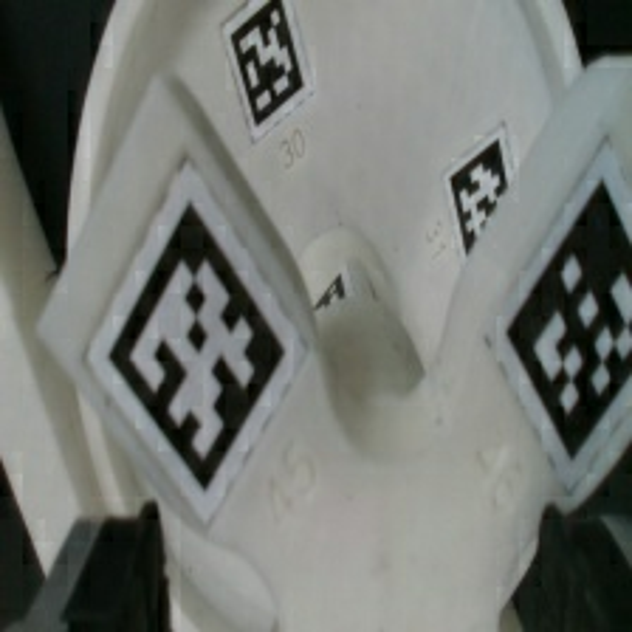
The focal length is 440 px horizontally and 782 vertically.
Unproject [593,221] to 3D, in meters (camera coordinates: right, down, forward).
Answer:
(0.037, -0.007, 0.061)

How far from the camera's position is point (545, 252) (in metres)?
0.060

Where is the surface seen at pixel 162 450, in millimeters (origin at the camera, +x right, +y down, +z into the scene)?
(-22, 11, 63)

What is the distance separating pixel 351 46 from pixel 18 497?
0.497 feet

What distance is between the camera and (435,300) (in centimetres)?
18.3

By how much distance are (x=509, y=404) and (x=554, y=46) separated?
0.403ft

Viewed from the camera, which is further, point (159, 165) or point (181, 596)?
point (181, 596)

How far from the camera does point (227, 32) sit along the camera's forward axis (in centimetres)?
16.1

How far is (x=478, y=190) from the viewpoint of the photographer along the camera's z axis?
175mm

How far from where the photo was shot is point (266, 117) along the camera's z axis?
0.167 meters

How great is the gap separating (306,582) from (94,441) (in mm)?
127

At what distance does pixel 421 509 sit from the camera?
0.222 feet

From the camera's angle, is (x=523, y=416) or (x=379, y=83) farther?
(x=379, y=83)

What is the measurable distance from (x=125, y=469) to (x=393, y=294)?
11.6 cm

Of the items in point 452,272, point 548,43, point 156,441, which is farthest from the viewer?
point 452,272

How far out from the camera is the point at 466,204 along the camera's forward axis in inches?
6.93

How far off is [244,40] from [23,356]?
9.8 cm

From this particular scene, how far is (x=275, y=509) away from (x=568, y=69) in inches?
5.62

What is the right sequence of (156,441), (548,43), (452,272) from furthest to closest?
(452,272) > (548,43) > (156,441)

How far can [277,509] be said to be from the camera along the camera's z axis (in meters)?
0.075

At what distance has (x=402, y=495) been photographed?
6.7 centimetres

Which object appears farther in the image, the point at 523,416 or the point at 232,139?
the point at 232,139

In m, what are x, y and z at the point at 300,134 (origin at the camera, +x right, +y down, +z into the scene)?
(-0.008, -0.038, 0.168)
